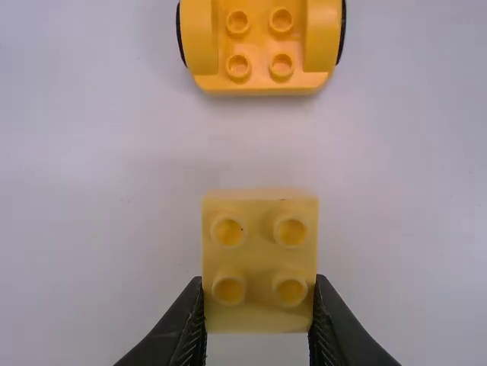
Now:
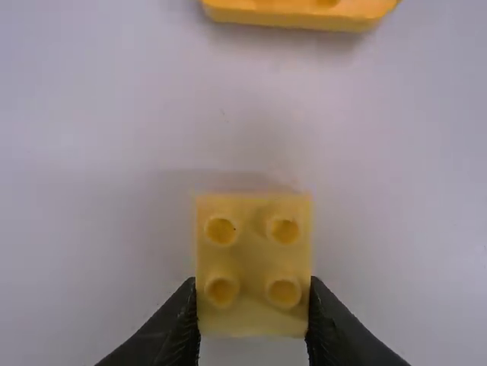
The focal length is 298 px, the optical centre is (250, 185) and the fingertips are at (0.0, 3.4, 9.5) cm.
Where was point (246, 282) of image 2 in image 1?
[253, 281]
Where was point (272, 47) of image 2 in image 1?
[251, 108]
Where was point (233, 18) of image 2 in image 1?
[221, 95]
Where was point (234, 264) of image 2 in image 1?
[242, 263]
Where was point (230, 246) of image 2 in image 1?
[237, 247]
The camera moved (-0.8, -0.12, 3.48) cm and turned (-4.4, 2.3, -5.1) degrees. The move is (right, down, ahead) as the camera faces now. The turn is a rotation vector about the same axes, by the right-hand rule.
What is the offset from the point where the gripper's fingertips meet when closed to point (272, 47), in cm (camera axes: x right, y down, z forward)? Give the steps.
Same point in image 1: (251, 108)
Lens distortion: small
Corrected for the turn = (251, 108) rotated by (4.4, -2.3, 5.1) degrees = (247, 83)
Disparity in y = 83 − 47 = 36 px
Pixels from centre = 83 − 185 = -102 px
Depth = (focal length × move down − pixels from centre × move ahead) ÷ disparity = (298 × (-0.12) − (-102) × 3.48) ÷ 36 = (-35.76 − (-354.96)) ÷ 36 = 319.2 ÷ 36 = 8.9 cm
Right of the camera = (x − centre x) × depth ÷ focal length = (272 − 250) × 8.9 ÷ 298 = 0.7 cm
Down from the camera = (y − centre y) × depth ÷ focal length = (47 − 185) × 8.9 ÷ 298 = -4.1 cm
Offset = (right, down, depth) − fingertips = (0.7, -4.1, 8.9) − (0.0, 3.4, 9.5) = (0.7, -7.5, -0.6) cm
Between the fingers? no
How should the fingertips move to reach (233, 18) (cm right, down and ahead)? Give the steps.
Same point in image 1: (221, 95)
Lens distortion: small
Corrected for the turn = (221, 95) rotated by (4.4, -2.3, 5.1) degrees = (217, 66)
Disparity in y = 66 − 18 = 48 px
Pixels from centre = 66 − 185 = -119 px
Depth = (focal length × move down − pixels from centre × move ahead) ÷ disparity = (298 × (-0.12) − (-119) × 3.48) ÷ 48 = (-35.76 − (-414.12)) ÷ 48 = 378.36 ÷ 48 = 7.9 cm
Right of the camera = (x − centre x) × depth ÷ focal length = (233 − 250) × 7.9 ÷ 298 = -0.5 cm
Down from the camera = (y − centre y) × depth ÷ focal length = (18 − 185) × 7.9 ÷ 298 = -4.4 cm
Offset = (right, down, depth) − fingertips = (-0.5, -4.4, 7.9) − (0.0, 3.4, 9.5) = (-0.5, -7.8, -1.6) cm
Between the fingers? no
